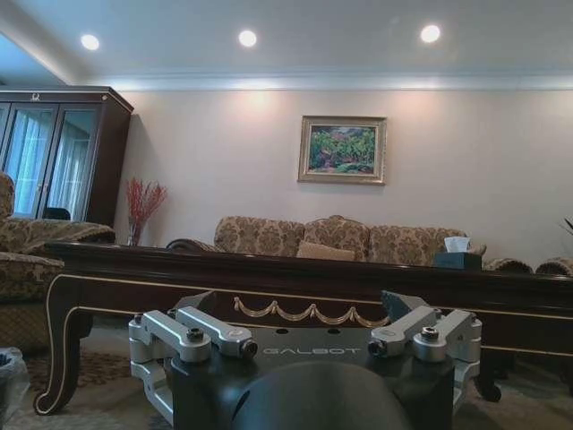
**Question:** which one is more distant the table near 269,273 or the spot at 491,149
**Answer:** I think the spot at 491,149.

